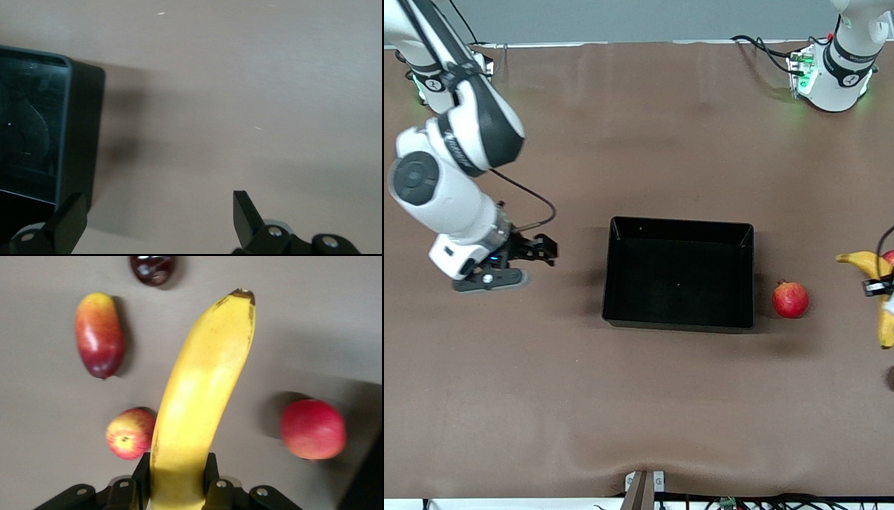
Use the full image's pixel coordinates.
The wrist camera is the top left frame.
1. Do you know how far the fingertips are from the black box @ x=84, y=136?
Estimated at 17.0 cm.
